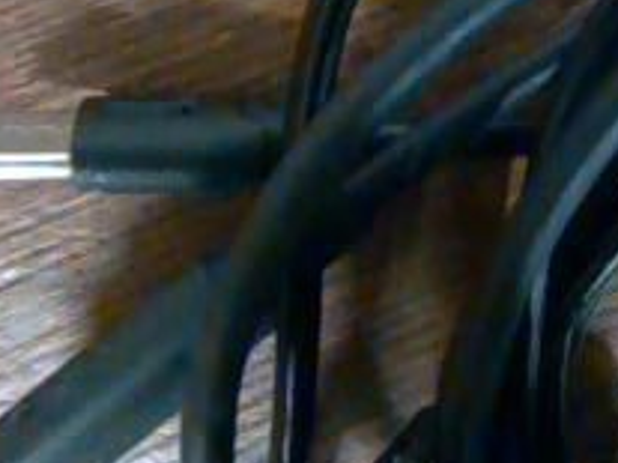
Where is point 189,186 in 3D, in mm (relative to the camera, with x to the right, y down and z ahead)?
(-10, -4, 94)

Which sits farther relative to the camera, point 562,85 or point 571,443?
point 571,443

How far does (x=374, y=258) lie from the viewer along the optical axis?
3.77 inches

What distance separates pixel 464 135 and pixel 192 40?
2.6 cm

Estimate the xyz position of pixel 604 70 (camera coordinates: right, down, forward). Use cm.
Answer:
(2.4, -1.3, 7.6)

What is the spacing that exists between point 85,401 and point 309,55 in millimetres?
39

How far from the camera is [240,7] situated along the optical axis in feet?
0.295

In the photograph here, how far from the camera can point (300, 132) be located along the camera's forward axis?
0.087 metres

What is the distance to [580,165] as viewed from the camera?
2.95 inches

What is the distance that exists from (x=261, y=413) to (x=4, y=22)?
0.142ft

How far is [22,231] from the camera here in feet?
0.323

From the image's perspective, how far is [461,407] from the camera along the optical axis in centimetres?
8.6

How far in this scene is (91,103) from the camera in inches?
3.67

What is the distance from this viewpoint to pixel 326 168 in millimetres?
84

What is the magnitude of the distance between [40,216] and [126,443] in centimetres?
2.3

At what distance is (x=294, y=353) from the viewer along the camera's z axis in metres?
0.096

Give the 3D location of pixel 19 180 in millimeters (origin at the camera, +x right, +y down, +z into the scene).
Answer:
(-25, -5, 97)
